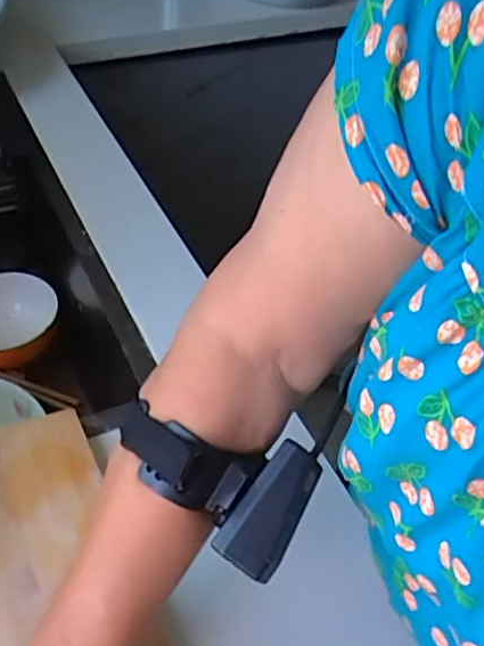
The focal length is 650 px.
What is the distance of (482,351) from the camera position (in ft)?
0.743

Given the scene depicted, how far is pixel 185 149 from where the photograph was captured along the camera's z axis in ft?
4.290

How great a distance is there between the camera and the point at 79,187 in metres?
1.005

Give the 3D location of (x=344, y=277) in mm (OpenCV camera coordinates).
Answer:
(45, -20, 292)

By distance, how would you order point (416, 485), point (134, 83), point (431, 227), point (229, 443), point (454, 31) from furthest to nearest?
point (134, 83) > point (229, 443) > point (416, 485) > point (431, 227) > point (454, 31)

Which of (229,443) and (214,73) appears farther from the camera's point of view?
(214,73)

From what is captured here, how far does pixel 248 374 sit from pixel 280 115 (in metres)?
1.141

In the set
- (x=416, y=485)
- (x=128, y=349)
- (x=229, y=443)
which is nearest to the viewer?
(x=416, y=485)

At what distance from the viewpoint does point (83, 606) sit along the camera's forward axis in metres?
0.333

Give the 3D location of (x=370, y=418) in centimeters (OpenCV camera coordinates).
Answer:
(5.4, 4.1, 27.8)

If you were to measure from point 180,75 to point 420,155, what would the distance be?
3.364 feet

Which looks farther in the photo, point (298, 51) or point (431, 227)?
point (298, 51)

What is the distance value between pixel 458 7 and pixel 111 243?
2.986 ft

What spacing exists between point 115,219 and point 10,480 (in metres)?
0.657

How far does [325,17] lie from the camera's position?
123.8 cm

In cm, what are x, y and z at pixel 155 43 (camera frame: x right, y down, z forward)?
(-14.5, -46.6, 109.5)

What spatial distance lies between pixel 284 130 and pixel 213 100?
8.46 inches

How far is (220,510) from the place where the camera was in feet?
1.113

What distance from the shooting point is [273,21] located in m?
1.190

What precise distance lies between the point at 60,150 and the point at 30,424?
0.581 metres

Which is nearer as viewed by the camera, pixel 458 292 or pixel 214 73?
pixel 458 292

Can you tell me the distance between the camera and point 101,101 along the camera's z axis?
44.30 inches

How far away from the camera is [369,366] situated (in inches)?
12.33
